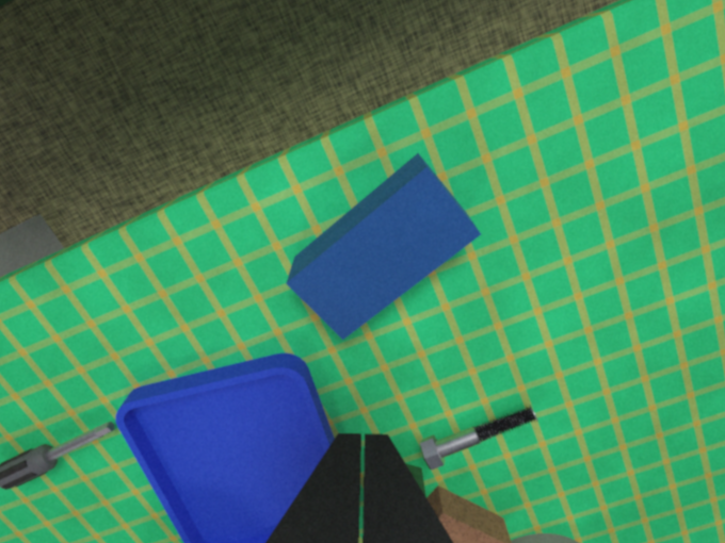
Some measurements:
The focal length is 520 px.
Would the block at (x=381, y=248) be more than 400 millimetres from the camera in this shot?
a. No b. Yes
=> a.
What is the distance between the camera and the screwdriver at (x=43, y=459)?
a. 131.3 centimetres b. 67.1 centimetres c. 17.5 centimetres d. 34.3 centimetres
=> d.
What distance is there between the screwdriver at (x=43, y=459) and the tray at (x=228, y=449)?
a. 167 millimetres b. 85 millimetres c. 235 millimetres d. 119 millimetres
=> d.
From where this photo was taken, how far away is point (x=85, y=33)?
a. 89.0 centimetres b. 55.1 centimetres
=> a.
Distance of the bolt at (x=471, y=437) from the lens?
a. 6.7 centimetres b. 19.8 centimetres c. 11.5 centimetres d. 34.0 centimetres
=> d.
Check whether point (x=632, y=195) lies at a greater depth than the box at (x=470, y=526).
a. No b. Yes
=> a.
